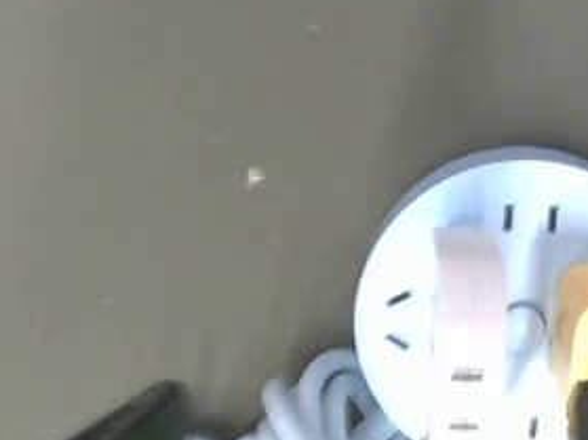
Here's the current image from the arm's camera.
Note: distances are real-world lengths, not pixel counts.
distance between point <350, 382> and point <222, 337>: 0.055 meters
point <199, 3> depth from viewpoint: 0.279 meters
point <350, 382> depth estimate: 0.271 meters
